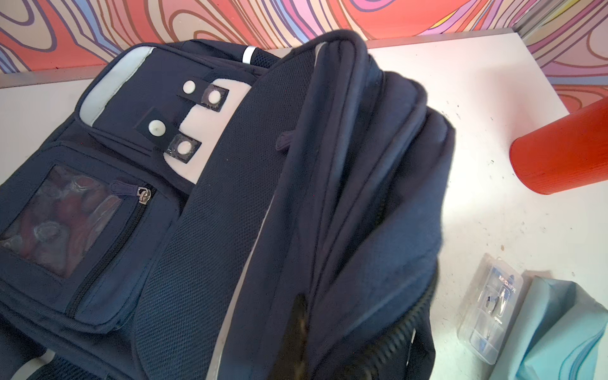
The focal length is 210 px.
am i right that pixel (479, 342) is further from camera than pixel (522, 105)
Nope
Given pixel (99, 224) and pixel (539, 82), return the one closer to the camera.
pixel (99, 224)
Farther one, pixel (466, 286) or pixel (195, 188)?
pixel (466, 286)
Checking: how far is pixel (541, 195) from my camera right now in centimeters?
37.1
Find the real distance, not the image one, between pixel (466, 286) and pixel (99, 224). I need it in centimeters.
45.3
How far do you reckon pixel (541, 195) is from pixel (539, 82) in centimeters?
26.2
